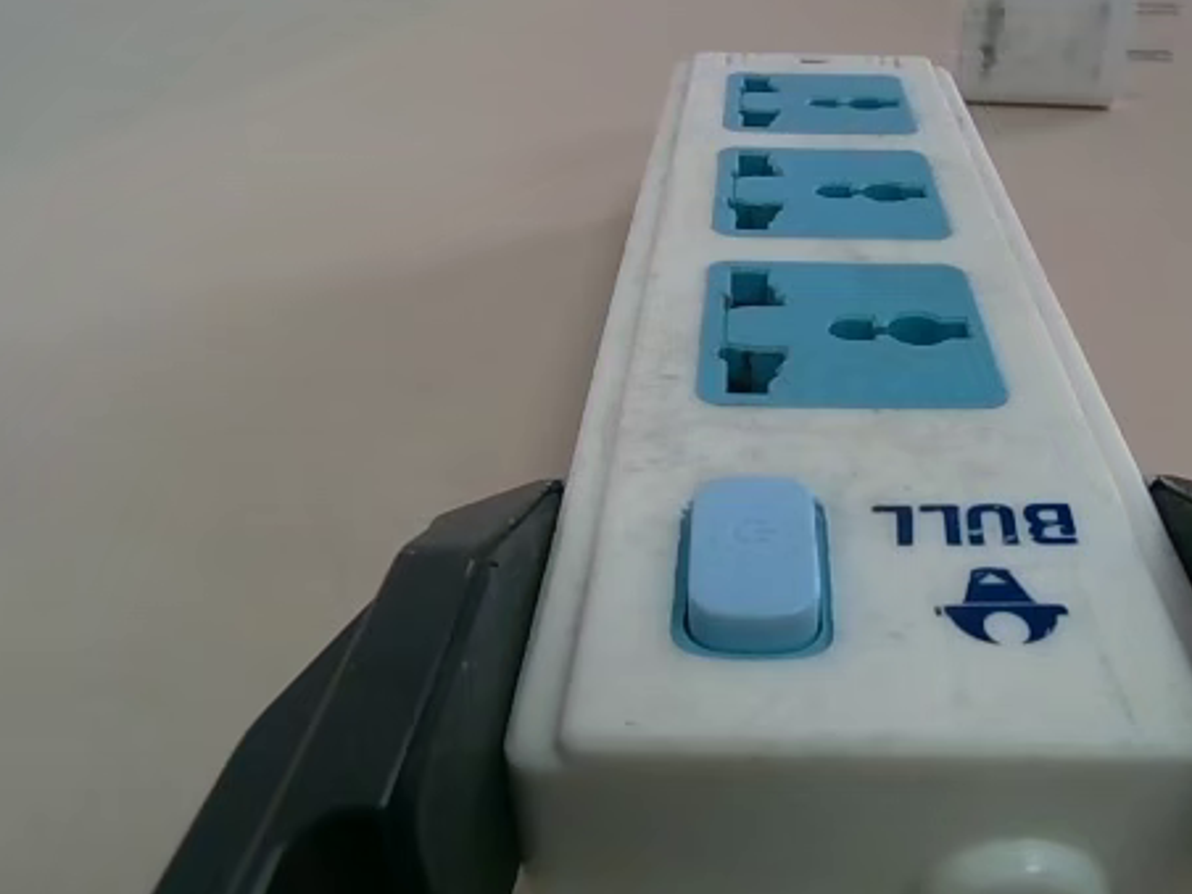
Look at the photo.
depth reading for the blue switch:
0.085 metres
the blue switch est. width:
0.011 metres
